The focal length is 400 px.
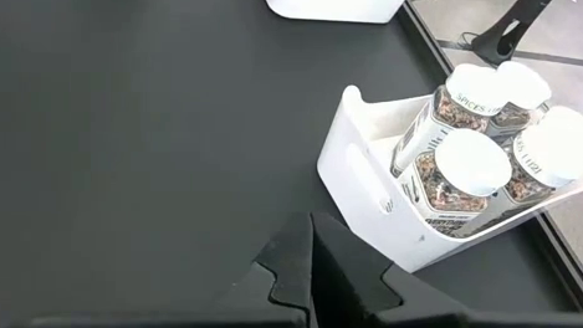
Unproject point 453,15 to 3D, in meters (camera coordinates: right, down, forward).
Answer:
(0.971, -0.897, 2.465)

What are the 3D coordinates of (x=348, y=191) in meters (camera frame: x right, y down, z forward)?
(0.044, 0.022, 0.319)

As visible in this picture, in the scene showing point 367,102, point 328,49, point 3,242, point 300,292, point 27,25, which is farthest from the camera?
point 328,49

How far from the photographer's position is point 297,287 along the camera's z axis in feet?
0.216

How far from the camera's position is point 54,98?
316 millimetres

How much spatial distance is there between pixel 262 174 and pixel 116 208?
0.118m

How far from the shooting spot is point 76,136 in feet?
0.991

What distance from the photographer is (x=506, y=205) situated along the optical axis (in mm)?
299

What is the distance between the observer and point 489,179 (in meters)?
0.251

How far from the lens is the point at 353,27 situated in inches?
20.57

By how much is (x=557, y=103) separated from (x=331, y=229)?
244.3cm

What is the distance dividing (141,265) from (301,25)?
13.55 inches

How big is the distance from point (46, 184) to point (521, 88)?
14.55 inches

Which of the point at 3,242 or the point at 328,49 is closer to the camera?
the point at 3,242

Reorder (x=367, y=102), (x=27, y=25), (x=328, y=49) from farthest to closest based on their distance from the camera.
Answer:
(x=328, y=49) > (x=367, y=102) > (x=27, y=25)

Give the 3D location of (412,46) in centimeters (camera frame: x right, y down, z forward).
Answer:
(15.8, -15.5, 53.8)

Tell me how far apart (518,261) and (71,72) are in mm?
427

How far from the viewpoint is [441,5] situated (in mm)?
2505

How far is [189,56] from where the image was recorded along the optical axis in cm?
39.5

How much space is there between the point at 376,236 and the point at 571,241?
1.634 m

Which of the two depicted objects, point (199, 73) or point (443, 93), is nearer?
point (443, 93)

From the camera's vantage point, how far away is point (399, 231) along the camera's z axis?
27.5cm

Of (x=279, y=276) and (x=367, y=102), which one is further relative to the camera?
(x=367, y=102)
